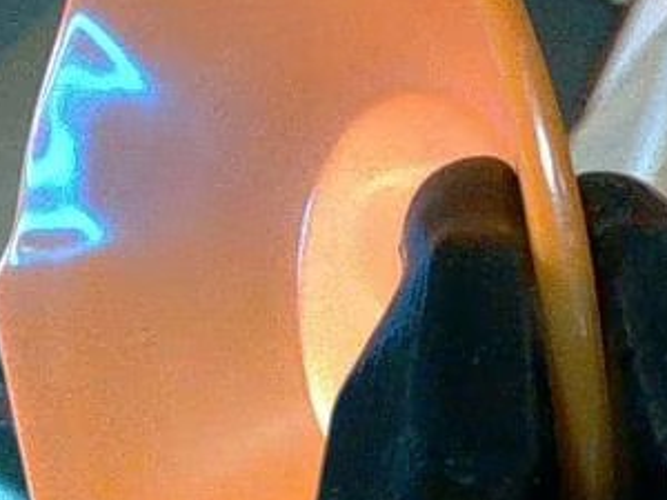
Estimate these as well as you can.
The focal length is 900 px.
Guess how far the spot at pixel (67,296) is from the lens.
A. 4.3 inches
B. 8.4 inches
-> B
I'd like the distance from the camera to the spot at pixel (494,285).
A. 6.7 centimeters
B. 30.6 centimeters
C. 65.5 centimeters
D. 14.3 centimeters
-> A
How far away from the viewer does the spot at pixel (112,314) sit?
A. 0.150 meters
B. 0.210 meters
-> B
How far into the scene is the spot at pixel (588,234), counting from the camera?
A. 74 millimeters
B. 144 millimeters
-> A
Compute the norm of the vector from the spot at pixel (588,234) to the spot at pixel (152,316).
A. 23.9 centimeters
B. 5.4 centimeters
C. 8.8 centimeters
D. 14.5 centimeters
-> D
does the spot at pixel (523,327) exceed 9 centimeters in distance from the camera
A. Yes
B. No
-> B
